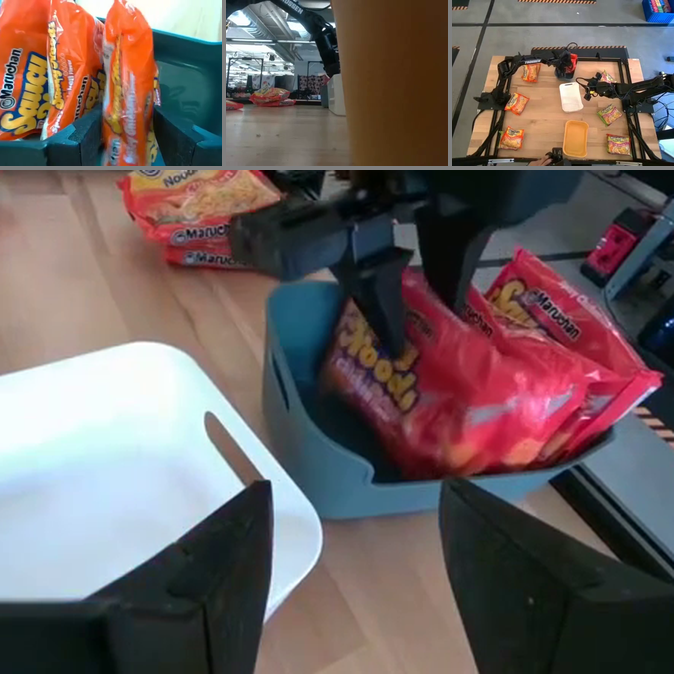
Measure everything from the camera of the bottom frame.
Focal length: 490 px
Which is nearer to the camera, would you say: pixel [557, 228] or the blue-grey tray @ [311, 449]?
The blue-grey tray @ [311, 449].
Could you tell me how far apart pixel [393, 255] and the blue-grey tray @ [311, 449] really are?
About 10.2 centimeters.
Could you estimate how far pixel [152, 178] is from the camera?
About 42.0 centimeters.
Ranking pixel [393, 255] and pixel [580, 672] by distance from the camera, which comes out farther?
Pixel [393, 255].
What depth does the camera see pixel [660, 178] at?
About 309.6 centimeters.
